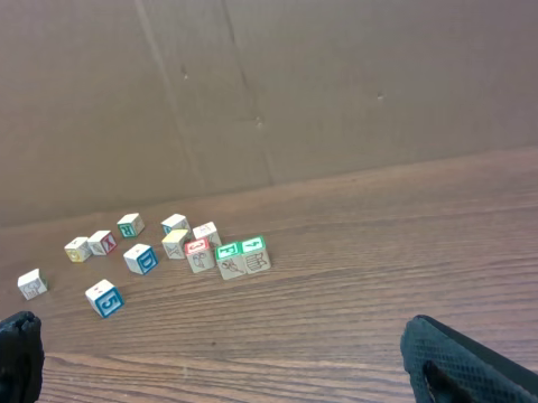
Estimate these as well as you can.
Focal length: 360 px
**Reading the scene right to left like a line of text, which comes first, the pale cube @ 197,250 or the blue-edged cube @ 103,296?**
The pale cube.

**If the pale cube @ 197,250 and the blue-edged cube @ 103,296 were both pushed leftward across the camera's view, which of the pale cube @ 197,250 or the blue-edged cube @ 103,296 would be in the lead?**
The blue-edged cube.

